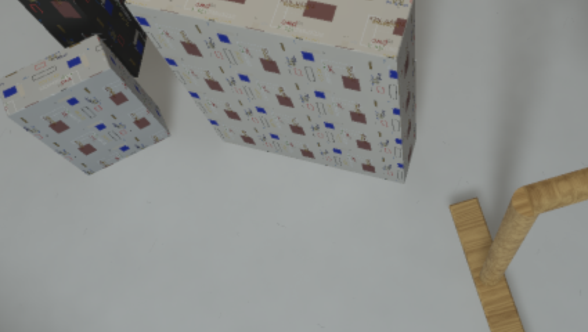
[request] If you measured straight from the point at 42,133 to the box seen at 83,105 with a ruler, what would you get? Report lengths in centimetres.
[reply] The distance is about 4.9 centimeters.
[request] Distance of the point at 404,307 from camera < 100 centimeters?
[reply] yes
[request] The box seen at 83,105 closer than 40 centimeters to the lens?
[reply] no
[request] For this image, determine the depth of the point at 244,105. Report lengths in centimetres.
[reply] I'd estimate 64.7 centimeters.
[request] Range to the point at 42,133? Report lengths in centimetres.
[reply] 68.1 centimeters or so.
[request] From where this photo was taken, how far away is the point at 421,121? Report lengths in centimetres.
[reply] It's about 74.5 centimeters away.
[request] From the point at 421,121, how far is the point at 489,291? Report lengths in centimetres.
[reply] Just about 19.4 centimeters.
